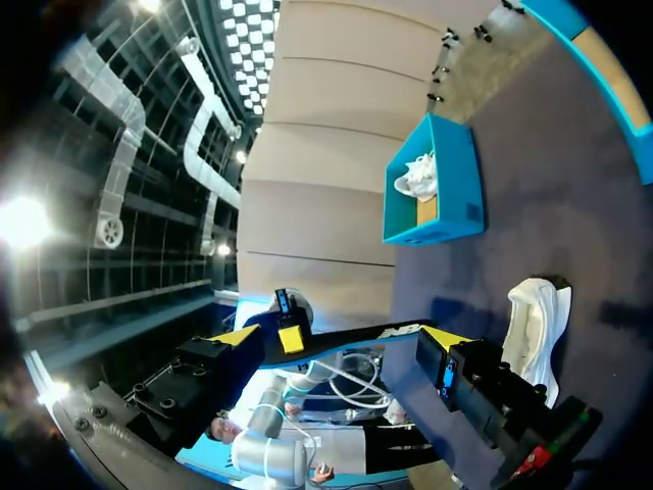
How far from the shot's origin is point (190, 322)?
4573 millimetres

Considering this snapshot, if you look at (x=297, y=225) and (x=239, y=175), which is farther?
(x=239, y=175)

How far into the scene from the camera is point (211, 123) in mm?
3923

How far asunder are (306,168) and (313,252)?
770 mm

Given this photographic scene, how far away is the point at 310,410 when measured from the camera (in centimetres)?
201.0

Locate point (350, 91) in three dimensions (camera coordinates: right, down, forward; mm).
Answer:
(101, -1684, 1811)

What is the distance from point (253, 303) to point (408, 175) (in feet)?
5.694

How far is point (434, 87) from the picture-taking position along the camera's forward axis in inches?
69.96

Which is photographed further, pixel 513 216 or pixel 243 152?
pixel 243 152

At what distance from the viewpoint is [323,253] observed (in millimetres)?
1967

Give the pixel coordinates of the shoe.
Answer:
[533,311]

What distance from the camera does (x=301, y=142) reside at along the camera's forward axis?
1.919 meters

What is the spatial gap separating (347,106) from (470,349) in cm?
241.2

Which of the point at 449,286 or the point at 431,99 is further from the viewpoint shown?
the point at 431,99

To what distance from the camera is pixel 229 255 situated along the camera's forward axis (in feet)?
18.618

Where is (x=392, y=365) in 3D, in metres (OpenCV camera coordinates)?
(0.234, 0.522, 0.861)

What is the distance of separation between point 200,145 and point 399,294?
541.1 cm

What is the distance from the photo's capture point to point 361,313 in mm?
2127
